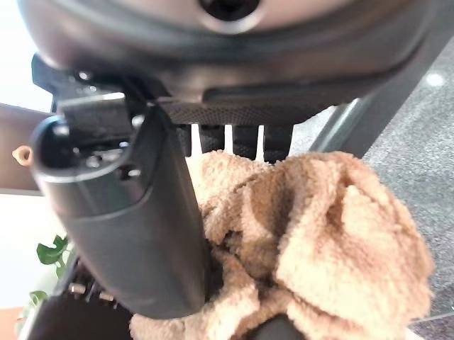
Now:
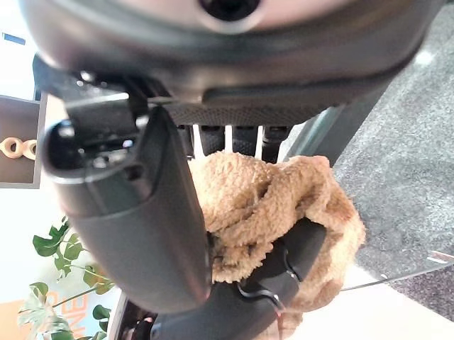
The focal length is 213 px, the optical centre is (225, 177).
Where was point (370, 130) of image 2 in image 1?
[376, 156]
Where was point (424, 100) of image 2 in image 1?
[432, 128]
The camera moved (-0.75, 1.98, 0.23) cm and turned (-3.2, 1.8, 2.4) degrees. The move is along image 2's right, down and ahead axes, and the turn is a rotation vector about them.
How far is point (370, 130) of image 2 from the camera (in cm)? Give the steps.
Match in image 1: (376, 156)
Lens distortion: small
With the camera's turn undone = (376, 156) rotated by (3.2, -1.8, -2.4) degrees = (366, 138)
Parallax in y = 138 − 130 = 8 px, too small to triangulate
Depth ≈ 56.6 cm
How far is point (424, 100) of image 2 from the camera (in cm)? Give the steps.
Match in image 1: (432, 128)
Lens distortion: small
With the camera's turn undone = (432, 128) rotated by (3.2, -1.8, -2.4) degrees = (420, 109)
Parallax in y = 109 − 100 = 9 px, too small to triangulate
Depth ≈ 47.2 cm
